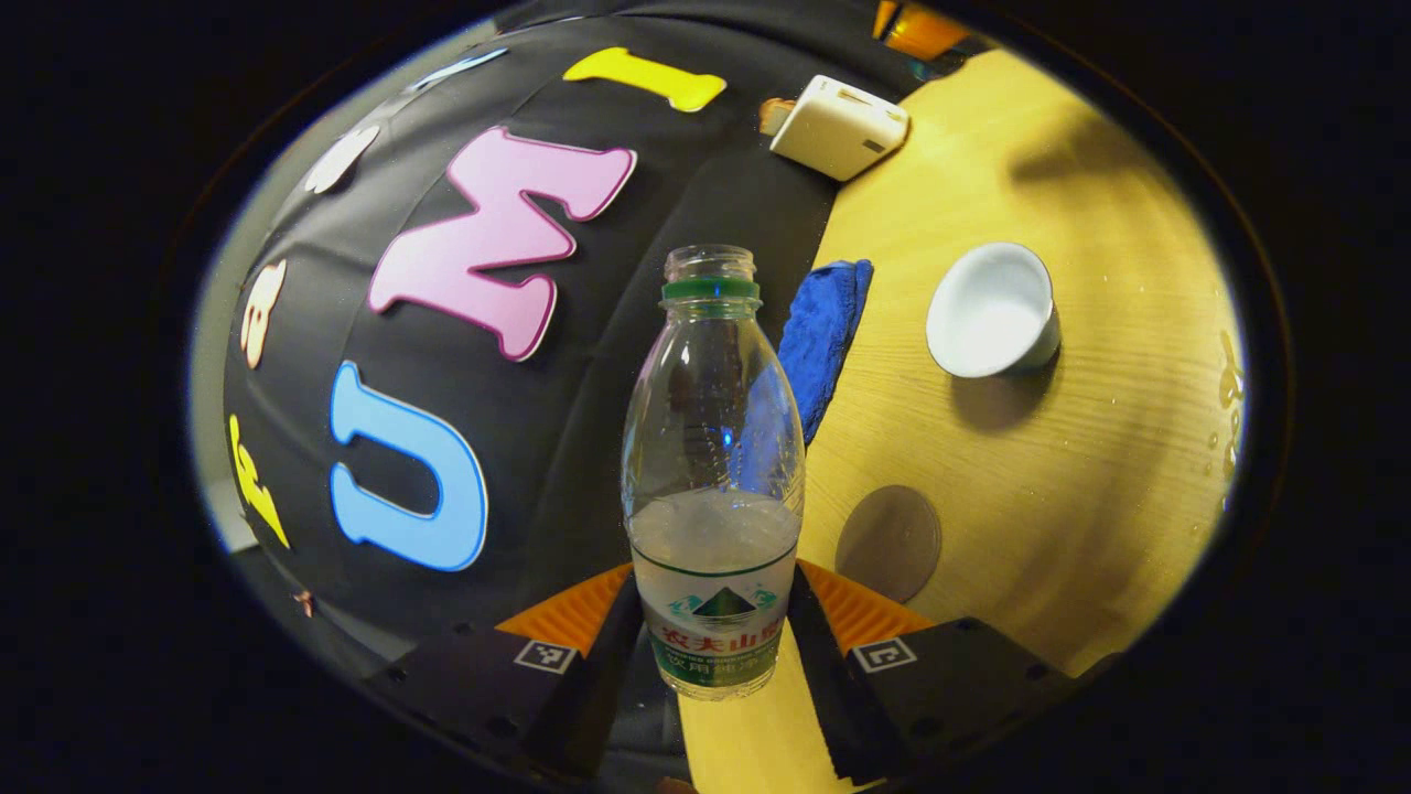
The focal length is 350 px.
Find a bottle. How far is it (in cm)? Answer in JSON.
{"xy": [712, 437], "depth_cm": 9.2}
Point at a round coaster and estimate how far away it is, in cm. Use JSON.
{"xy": [869, 566], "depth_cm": 22.3}
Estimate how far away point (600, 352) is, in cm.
40.9
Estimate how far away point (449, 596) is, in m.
0.39
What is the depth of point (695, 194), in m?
0.40
